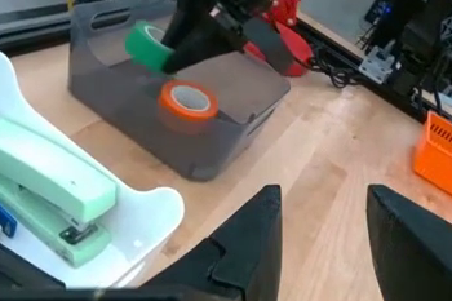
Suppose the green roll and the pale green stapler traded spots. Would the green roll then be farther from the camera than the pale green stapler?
no
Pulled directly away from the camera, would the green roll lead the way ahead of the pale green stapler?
yes
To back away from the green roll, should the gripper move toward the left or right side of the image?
right
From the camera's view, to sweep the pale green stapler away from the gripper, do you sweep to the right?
no
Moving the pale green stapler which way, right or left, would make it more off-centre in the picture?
left
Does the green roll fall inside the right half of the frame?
no
